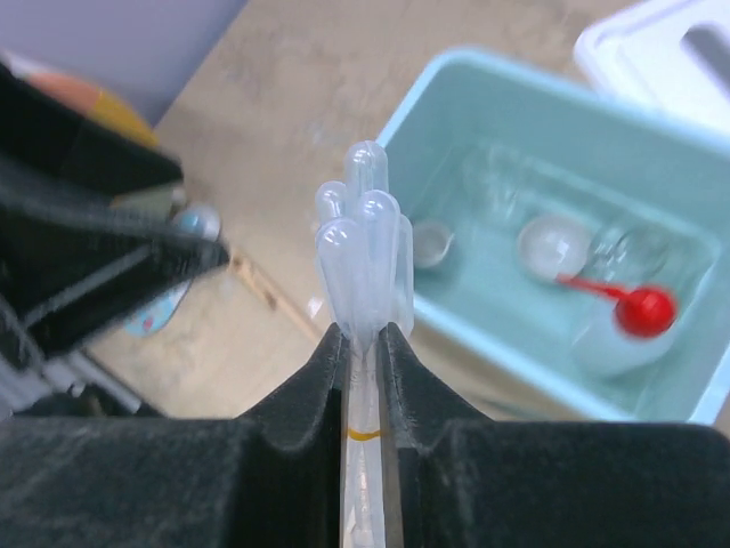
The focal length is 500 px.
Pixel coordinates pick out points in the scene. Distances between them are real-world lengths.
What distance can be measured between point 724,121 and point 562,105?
213 mm

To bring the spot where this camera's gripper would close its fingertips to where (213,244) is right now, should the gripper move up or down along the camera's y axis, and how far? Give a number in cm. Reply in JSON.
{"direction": "up", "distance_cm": 3.0}

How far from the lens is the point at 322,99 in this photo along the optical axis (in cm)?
60.9

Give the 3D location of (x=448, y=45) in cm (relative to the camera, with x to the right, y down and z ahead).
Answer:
(9.9, -27.2, 59.0)

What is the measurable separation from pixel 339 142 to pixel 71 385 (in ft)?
1.357

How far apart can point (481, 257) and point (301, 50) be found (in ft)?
1.204

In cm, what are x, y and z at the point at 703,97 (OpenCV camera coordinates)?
(33.4, -17.4, 48.5)

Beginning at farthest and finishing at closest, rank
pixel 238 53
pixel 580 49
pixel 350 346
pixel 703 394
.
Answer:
pixel 238 53 > pixel 580 49 > pixel 703 394 > pixel 350 346

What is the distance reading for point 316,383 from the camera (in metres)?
0.096

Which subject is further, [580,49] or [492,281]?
[580,49]

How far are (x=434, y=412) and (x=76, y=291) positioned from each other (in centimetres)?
15.0

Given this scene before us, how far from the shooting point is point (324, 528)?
6.4 cm

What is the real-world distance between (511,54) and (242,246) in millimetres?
378

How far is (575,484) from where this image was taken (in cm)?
3.2

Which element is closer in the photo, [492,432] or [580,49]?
[492,432]

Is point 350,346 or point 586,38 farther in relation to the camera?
point 586,38

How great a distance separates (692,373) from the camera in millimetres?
323

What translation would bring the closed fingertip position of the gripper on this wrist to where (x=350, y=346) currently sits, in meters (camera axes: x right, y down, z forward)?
(-0.004, 0.002, -0.017)

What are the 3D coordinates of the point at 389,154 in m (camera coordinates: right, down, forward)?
(0.020, -0.097, 0.407)

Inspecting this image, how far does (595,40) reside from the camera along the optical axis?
53.5 centimetres

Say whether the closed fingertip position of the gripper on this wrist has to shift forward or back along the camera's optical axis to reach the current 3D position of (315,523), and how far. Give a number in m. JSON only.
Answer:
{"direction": "back", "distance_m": 0.090}

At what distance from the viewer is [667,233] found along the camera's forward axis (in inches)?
16.42

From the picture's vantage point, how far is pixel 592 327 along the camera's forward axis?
1.232 feet

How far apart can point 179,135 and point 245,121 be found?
0.307ft

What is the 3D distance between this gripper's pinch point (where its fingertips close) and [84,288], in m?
0.105

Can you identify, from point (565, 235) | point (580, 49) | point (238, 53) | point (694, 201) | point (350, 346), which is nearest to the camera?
point (350, 346)

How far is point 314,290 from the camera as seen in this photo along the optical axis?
20.95 inches
